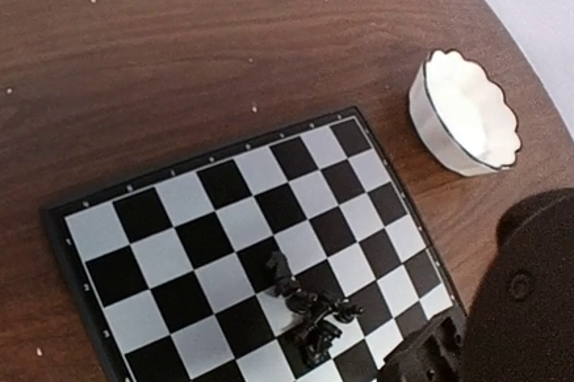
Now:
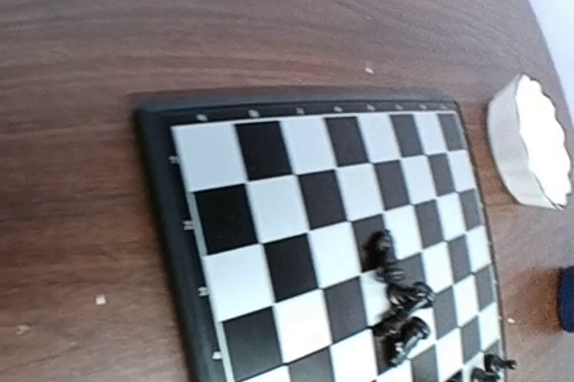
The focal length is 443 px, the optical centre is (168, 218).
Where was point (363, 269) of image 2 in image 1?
[258, 289]
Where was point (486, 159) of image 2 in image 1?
[412, 147]
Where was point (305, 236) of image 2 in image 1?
[192, 274]
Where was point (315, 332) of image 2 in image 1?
[218, 350]
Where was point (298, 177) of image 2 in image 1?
[178, 228]
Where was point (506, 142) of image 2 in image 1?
[427, 125]
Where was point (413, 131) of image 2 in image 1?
[301, 152]
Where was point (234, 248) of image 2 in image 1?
[127, 297]
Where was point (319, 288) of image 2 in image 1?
[214, 313]
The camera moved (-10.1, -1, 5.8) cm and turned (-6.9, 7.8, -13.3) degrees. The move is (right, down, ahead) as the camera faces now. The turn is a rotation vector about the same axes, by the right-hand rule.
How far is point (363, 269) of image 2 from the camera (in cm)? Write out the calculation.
In image 1: (258, 289)
Lens distortion: too large to triangulate
Estimated depth ≈ 24.0 cm
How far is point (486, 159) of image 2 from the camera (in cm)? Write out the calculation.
In image 1: (412, 147)
Lens distortion: too large to triangulate
Estimated depth ≈ 34.0 cm
